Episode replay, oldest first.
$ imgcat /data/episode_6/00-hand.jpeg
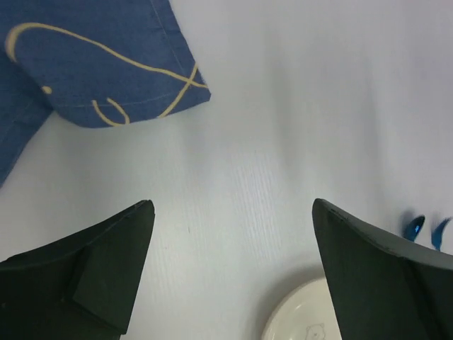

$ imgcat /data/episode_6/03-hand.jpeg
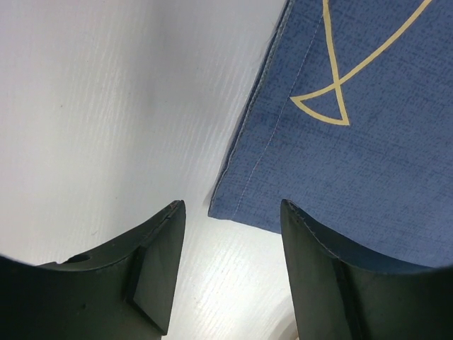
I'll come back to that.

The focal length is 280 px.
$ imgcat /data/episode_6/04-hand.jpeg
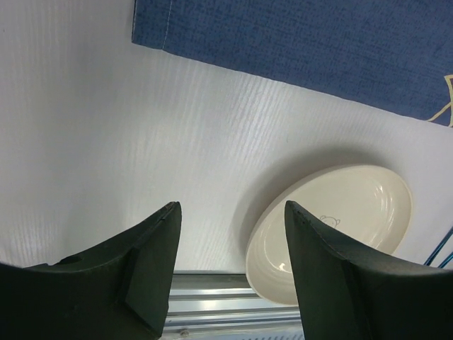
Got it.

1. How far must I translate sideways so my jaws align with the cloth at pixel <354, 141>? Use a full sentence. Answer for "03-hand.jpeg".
In the left-right direction, the cloth at pixel <354, 141> is displaced from the claw by 9.3 centimetres right.
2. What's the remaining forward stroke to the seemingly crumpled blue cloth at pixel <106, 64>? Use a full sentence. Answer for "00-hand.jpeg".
The fingertips would draw level with the seemingly crumpled blue cloth at pixel <106, 64> after a forward move of 18.3 centimetres.
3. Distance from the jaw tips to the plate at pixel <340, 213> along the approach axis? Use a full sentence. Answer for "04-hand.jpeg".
Looking down the gripper's axis, the fingertips are behind the plate at pixel <340, 213> by 8.6 centimetres.
